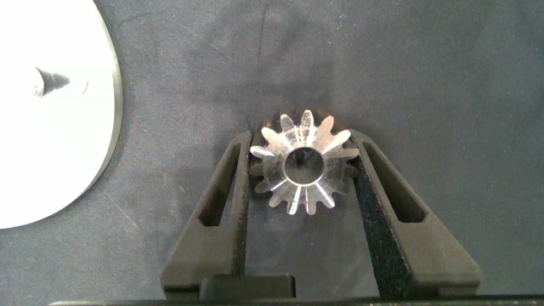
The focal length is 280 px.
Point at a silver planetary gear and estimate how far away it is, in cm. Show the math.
Position in the image: (304, 156)
Endpoints: (250, 148), (344, 175)
Size in pixels = sqrt((344 - 250)^2 + (175 - 148)^2) = 98 px
True size ≈ 3.8 cm
Distance = focal length * true size / size in pixels = 280 * 3.8 / 98 = 10.9 cm
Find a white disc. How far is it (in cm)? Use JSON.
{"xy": [61, 110], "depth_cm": 11.3}
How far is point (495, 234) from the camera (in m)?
0.144
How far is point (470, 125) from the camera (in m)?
0.125
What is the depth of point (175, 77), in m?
0.117
